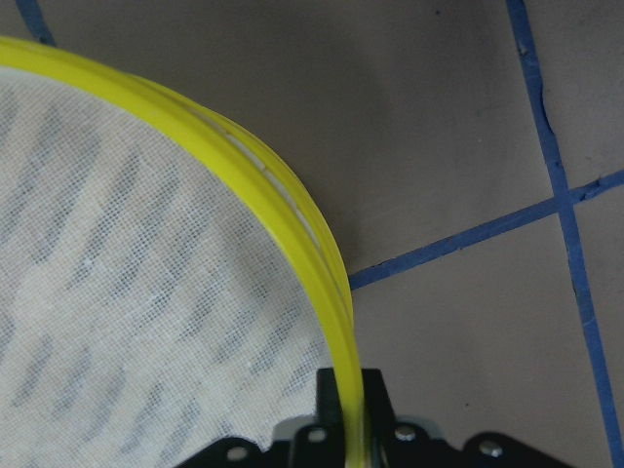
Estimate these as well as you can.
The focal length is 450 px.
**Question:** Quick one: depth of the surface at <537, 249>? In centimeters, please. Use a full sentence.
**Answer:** The surface at <537, 249> is at a depth of 27.9 cm.

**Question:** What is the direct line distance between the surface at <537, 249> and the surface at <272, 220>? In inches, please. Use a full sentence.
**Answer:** The Euclidean distance from the surface at <537, 249> to the surface at <272, 220> measures 8.6 in.

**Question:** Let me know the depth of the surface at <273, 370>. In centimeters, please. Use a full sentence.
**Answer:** The surface at <273, 370> appears at a camera distance of 16.4 cm.

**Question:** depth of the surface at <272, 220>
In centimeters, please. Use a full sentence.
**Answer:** The estimated depth of the surface at <272, 220> from the camera is 11.8 cm.

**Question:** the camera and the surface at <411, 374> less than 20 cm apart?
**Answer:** No

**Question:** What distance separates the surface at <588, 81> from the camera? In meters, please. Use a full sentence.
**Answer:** In camera coordinates, the surface at <588, 81> has a depth of 0.260 m.

